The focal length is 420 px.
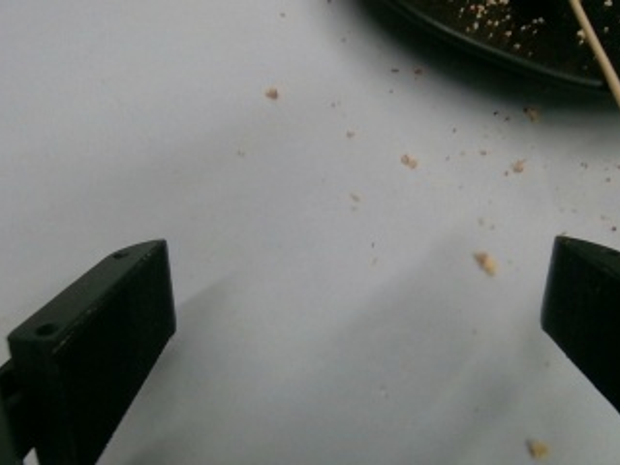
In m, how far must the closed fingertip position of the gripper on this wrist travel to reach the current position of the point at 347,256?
0.009

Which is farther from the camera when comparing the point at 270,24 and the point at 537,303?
the point at 270,24

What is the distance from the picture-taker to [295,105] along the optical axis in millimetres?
151

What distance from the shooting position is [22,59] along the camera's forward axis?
152 millimetres

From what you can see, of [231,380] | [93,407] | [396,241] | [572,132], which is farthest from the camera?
[572,132]

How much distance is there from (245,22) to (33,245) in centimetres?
11.6

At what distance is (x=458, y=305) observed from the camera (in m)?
0.117

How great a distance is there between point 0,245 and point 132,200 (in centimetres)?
3.6

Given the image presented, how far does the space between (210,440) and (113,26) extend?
0.155 metres

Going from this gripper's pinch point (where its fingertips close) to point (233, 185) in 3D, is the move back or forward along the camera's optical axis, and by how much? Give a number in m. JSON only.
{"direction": "forward", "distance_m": 0.018}

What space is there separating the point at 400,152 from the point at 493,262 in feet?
0.155

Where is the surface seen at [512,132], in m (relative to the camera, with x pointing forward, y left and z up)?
(0.152, -0.074, 0.037)

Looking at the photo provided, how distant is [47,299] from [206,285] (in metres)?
0.040

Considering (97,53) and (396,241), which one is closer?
(396,241)

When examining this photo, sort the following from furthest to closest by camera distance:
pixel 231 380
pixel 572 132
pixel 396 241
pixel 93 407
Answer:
1. pixel 572 132
2. pixel 396 241
3. pixel 231 380
4. pixel 93 407

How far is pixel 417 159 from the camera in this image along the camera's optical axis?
142 millimetres

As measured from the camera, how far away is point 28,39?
0.157 meters

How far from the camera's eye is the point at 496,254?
127 mm

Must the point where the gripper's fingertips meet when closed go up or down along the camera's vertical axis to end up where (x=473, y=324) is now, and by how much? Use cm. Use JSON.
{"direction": "down", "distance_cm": 1.8}

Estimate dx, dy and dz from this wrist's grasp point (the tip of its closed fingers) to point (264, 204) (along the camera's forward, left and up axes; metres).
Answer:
(0.016, 0.025, 0.016)

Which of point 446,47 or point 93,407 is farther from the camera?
point 446,47

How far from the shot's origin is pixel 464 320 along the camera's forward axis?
115 millimetres

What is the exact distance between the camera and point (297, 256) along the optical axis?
0.121 metres

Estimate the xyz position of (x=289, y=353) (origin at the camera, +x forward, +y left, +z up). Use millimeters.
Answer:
(108, 5, -31)

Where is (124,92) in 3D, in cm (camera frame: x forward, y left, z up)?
(14.8, 6.5, 4.9)

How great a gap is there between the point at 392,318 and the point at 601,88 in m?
0.106

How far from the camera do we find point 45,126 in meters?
0.137
